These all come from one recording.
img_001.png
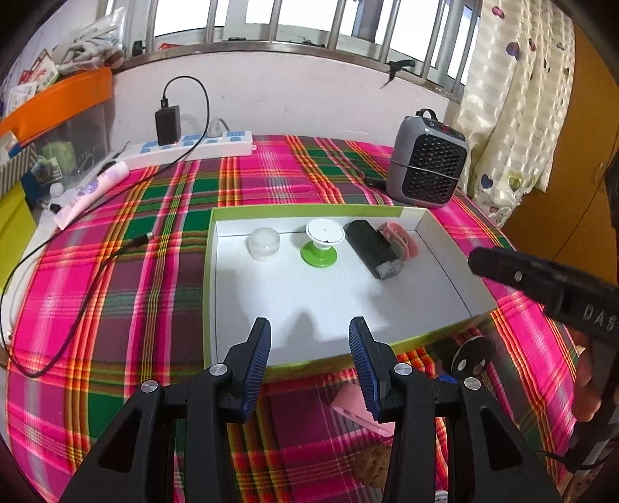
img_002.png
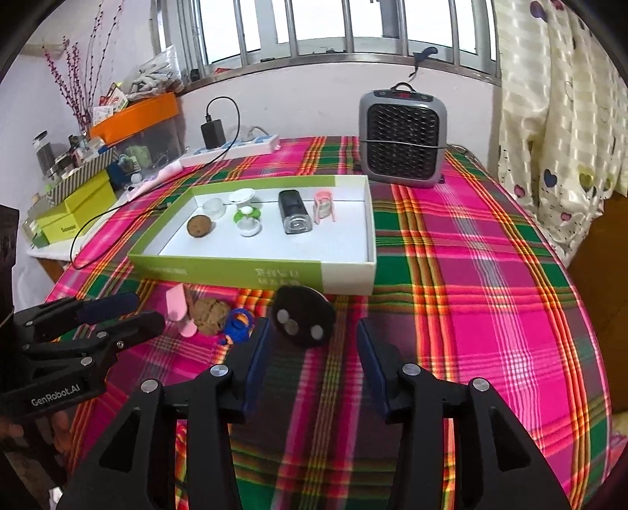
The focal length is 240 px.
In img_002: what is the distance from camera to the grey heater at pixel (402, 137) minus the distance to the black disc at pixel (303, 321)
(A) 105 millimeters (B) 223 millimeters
(A) 105 millimeters
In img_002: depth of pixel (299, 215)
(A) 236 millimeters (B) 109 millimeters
(A) 236 millimeters
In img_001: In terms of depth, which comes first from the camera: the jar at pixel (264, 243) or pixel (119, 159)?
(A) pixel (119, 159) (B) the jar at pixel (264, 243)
(B) the jar at pixel (264, 243)
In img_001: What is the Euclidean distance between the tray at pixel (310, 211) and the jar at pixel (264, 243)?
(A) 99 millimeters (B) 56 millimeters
(B) 56 millimeters
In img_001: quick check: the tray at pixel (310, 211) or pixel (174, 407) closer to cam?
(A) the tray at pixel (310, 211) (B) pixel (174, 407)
(B) pixel (174, 407)
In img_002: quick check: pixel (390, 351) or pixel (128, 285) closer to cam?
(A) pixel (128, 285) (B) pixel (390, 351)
(B) pixel (390, 351)
